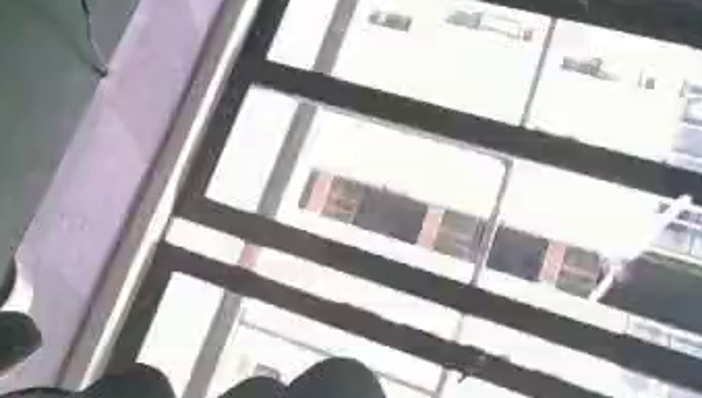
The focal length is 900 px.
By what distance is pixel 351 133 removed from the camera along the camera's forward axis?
322.7cm

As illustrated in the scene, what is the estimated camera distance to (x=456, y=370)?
9.504 ft

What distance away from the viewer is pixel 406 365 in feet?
9.604

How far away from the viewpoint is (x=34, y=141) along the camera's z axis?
2.027 ft

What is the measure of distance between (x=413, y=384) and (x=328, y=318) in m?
0.331

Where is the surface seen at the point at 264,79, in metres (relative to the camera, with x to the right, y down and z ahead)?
(-0.326, -0.441, 3.315)

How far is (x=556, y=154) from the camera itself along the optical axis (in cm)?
310.5

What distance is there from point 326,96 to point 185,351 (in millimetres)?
1031

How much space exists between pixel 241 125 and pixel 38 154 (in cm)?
265.9

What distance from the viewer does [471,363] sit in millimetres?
2892

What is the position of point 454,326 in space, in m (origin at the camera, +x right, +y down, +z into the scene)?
(0.300, 0.392, 2.956)

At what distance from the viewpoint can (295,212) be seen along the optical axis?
3.146m

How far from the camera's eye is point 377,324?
2.979 meters

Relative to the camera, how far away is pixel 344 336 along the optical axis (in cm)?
297.7

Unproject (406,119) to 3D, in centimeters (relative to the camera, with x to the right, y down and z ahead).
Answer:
(17.5, -27.8, 320.3)
